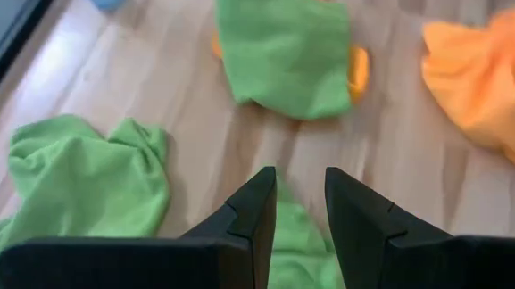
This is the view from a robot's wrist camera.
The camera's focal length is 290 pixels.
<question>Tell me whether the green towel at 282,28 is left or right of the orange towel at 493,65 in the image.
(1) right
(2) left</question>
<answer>2</answer>
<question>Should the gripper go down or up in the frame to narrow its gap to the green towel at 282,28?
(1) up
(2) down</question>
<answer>1</answer>
